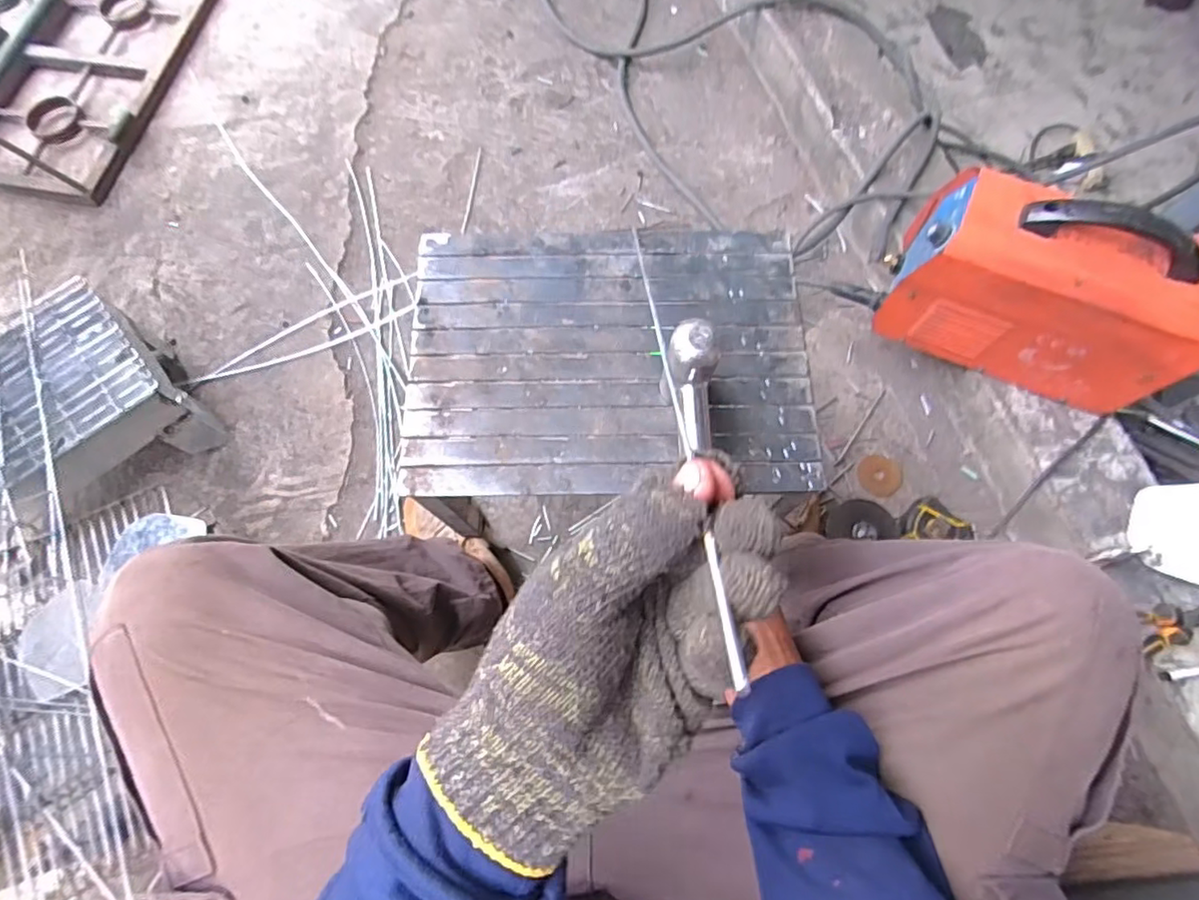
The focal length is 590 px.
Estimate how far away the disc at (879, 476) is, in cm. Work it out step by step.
Opposite edges: (856, 475), (902, 475)
True size ≈ 6.8 cm
Size in the image = 902 − 856 = 46 px
Distance = focal length × true size ÷ size in the image = 590 × 6.8 ÷ 46 = 87.2 cm
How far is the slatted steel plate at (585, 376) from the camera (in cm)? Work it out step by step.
Opposite edges: (408, 366), (808, 360)
True size ≈ 34.9 cm
Size in the image = √((808 − 408)² + (366 − 360)²) = 400 px
Distance = focal length × true size ÷ size in the image = 590 × 34.9 ÷ 400 = 51.5 cm
